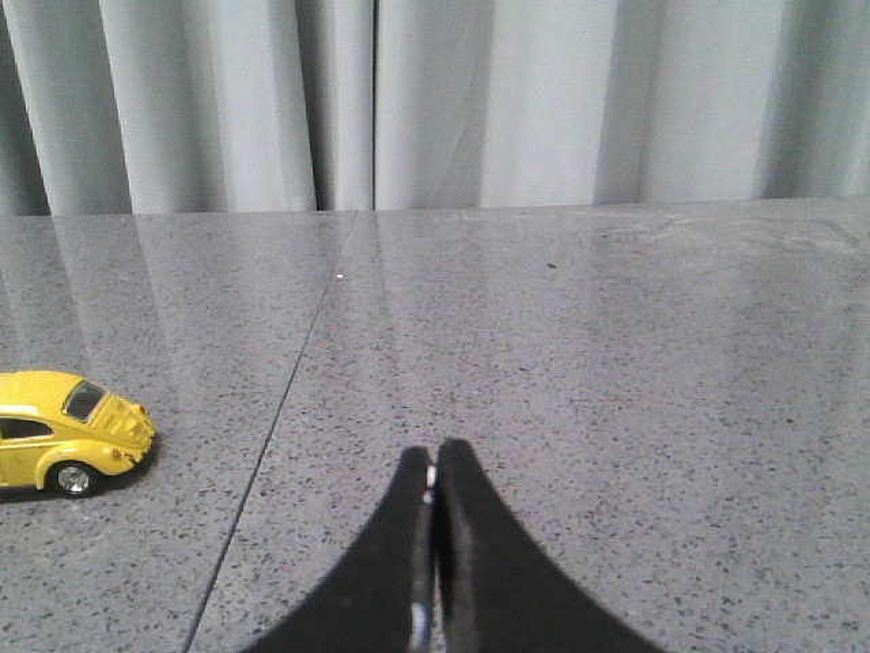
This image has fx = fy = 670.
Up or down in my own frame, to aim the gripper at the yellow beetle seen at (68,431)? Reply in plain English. In gripper coordinates, the vertical direction toward the yellow beetle seen at (68,431) is down.
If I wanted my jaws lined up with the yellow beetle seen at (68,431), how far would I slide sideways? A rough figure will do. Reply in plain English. The left/right displacement of the yellow beetle seen at (68,431) relative to the tool tip is 14 cm to the left.
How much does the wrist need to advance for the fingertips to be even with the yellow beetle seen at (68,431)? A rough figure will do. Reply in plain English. Along the gripper's pointing direction, the yellow beetle seen at (68,431) lies ahead of the fingertips by 13 cm.
